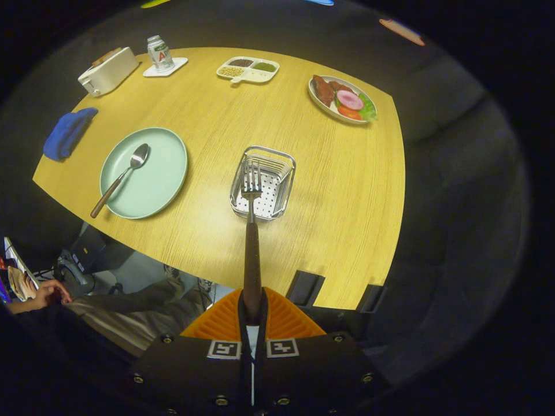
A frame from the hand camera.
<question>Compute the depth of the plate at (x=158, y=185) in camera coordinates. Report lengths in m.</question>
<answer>It's roughly 0.30 metres from the lens.</answer>
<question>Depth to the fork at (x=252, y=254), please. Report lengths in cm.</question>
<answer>It's roughly 15 centimetres from the lens.</answer>
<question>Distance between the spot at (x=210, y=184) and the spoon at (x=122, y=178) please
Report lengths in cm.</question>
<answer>18 centimetres or so.</answer>
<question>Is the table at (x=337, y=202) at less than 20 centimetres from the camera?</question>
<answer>no</answer>
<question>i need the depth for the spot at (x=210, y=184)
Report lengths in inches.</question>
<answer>12 inches from the camera.</answer>
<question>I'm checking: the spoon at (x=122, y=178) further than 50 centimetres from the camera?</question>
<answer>no</answer>
